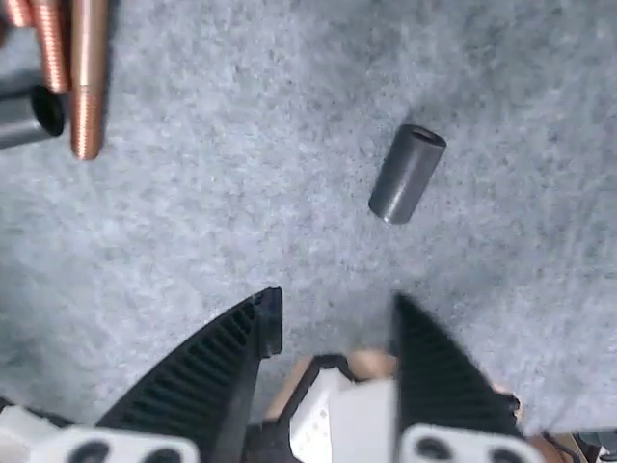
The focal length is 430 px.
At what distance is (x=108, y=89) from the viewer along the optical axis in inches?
6.12

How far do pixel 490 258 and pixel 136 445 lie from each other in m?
0.169

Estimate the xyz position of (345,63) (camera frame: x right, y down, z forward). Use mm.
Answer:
(10, -59, 154)

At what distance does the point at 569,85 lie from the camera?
16.0cm

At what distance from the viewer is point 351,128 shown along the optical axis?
166mm

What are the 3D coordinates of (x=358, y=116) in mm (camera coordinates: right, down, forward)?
(15, -43, 163)

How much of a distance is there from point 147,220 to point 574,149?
17.6cm

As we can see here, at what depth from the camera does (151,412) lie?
8.3cm

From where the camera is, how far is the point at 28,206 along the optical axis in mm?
178

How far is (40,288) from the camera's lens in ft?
0.655

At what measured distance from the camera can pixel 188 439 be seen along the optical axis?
3.08 inches

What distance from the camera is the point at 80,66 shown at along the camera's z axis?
0.142m

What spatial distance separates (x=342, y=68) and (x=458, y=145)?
55 millimetres

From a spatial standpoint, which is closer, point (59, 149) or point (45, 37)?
point (45, 37)

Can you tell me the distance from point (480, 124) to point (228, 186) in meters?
0.102

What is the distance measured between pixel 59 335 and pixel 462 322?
20.0 centimetres

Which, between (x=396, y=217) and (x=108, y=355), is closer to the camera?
(x=396, y=217)

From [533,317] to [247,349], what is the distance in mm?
172

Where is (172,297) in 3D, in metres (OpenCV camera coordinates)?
(-0.069, 0.031, 0.205)

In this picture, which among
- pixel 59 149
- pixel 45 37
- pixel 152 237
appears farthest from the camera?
pixel 152 237

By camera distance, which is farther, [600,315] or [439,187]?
[600,315]

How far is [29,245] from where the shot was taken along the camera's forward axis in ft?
0.616

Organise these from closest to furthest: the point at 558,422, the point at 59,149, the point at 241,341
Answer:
the point at 241,341, the point at 59,149, the point at 558,422
